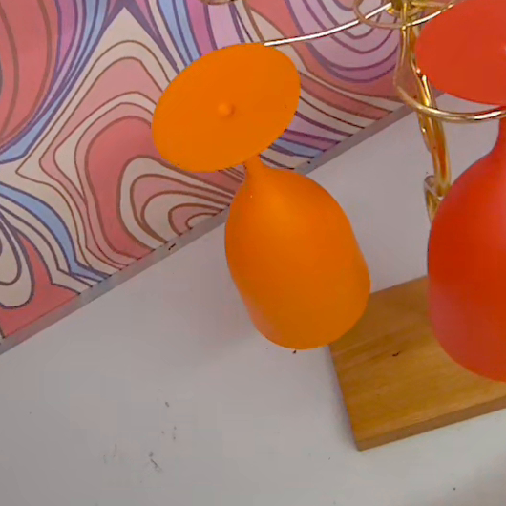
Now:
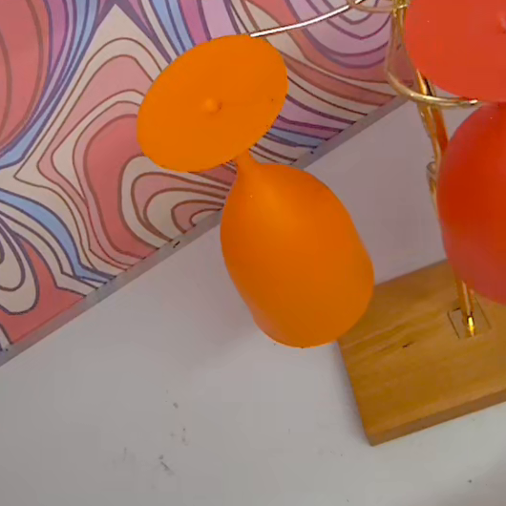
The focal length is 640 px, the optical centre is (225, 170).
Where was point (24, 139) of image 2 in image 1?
[27, 135]
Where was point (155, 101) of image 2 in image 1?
[170, 102]
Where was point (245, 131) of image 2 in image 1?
[257, 136]
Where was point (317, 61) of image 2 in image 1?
[319, 74]
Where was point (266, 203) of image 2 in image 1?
[272, 208]
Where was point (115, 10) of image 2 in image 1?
[123, 13]
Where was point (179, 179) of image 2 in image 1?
[178, 182]
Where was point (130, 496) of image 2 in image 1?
[119, 492]
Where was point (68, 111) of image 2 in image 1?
[72, 109]
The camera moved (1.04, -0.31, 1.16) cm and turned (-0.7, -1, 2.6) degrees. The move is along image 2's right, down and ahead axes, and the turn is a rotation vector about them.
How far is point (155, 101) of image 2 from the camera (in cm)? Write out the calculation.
Match in image 1: (170, 102)
Lens distortion: small
With the camera's turn undone = (170, 102) rotated by (0.7, 1, -2.6) degrees = (178, 96)
Parallax in x = 178 - 155 = 23 px
Pixels from centre = 178 - 225 = -47 px
Depth = (focal length * move right - pixels from centre * move ahead) / parallax = (640 * 1.04 - (-47) * 1.16) / 23 = (665.6 - (-54.52)) / 23 = 720.12 / 23 = 31.3 cm
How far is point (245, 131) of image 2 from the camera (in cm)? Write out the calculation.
Match in image 1: (257, 136)
Lens distortion: small
With the camera's turn undone = (257, 136) rotated by (0.7, 1, -2.6) degrees = (266, 126)
Parallax in x = 266 - 245 = 21 px
Pixels from centre = 266 - 225 = 41 px
Depth = (focal length * move right - pixels from centre * move ahead) / parallax = (640 * 1.04 - 41 * 1.16) / 21 = (665.6 - 47.56) / 21 = 618.04 / 21 = 29.4 cm
